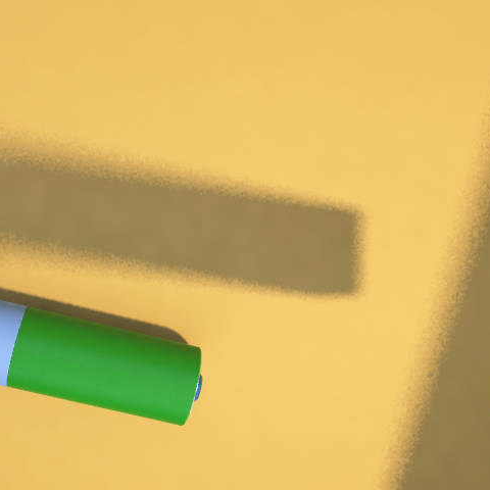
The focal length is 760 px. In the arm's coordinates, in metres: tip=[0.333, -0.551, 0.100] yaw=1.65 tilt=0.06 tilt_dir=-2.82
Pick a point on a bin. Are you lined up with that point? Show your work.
Bin: pixel (210, 221)
Where the gripper would land: (198, 288)
Offset right in the picture ~ 0.002 m
Offset up in the picture ~ 0.013 m
Picture right, in the arm's axes = (cos(yaw), sin(yaw)) = (cos(1.65), sin(1.65)) = (-0.079, 0.997)
Picture up, in the arm's axes = (-sin(yaw), cos(yaw)) = (-0.997, -0.079)
Move = offset right * picture right + offset up * picture up = 0.002 * (-0.079, 0.997) + 0.013 * (-0.997, -0.079) = (-0.013, 0.001) m
New position = tip + move = (0.333, -0.551) + (-0.013, 0.001) = (0.320, -0.550) m
Length of the move = sqrt((-0.013)**2 + 0.001**2) = 0.013 m
Lined up (within 0.02 m)? 0.013 < 0.02, so yes
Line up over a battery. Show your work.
Battery: pixel (50, 354)
Where the gripper would land: (198, 288)
Offset right in the picture ~ -0.026 m
Offset up in the picture ~ -0.006 m
Picture right, in the arm's axes = (cos(yaw), sin(yaw)) = (cos(1.65), sin(1.65)) = (-0.079, 0.997)
Picture up, in the arm's axes = (-sin(yaw), cos(yaw)) = (-0.997, -0.079)
Move = offset right * picture right + offset up * picture up = -0.026 * (-0.079, 0.997) + (-0.006) * (-0.997, -0.079) = (0.008, -0.025) m
New position = tip + move = (0.333, -0.551) + (0.008, -0.025) = (0.341, -0.576) m
Length of the move = sqrt(0.008**2 + (-0.025)**2) = 0.026 m
Lined up before moving (within 0.02 m)? 0.026 >= 0.02, so no
